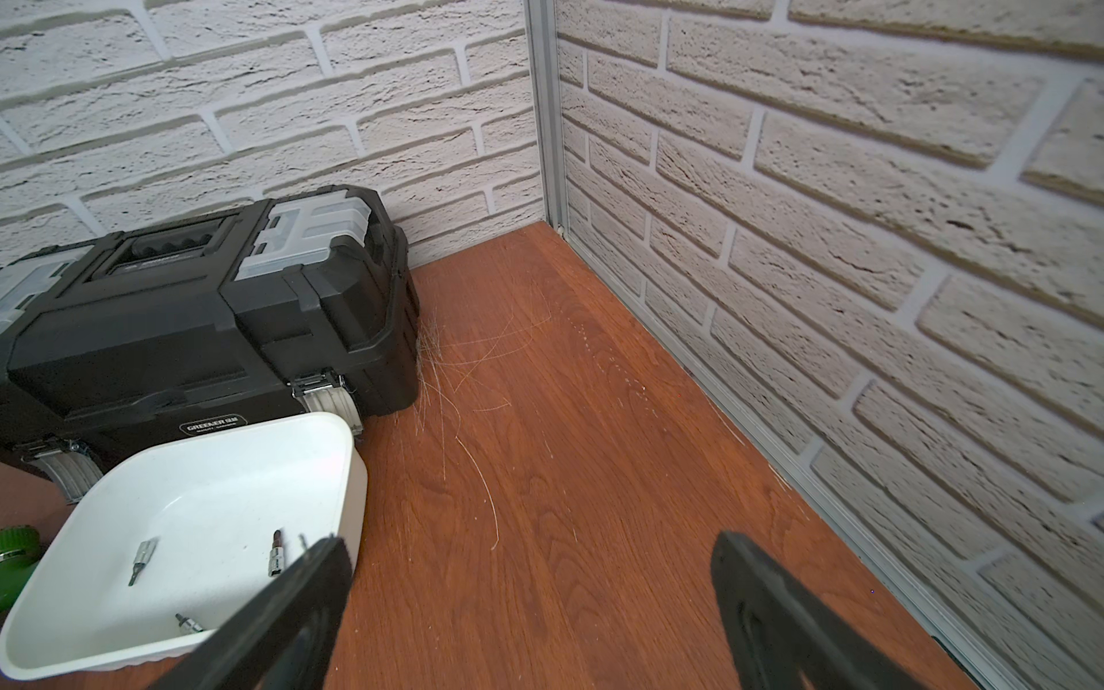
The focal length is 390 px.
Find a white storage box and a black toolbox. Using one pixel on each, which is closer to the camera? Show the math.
White storage box: pixel (209, 492), depth ≈ 38.8 cm
Black toolbox: pixel (236, 317), depth ≈ 31.8 cm
Depths: 31.8 < 38.8
Answer: black toolbox
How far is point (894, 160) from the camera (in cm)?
22.3
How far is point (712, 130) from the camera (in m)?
0.332
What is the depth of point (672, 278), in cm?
46.8
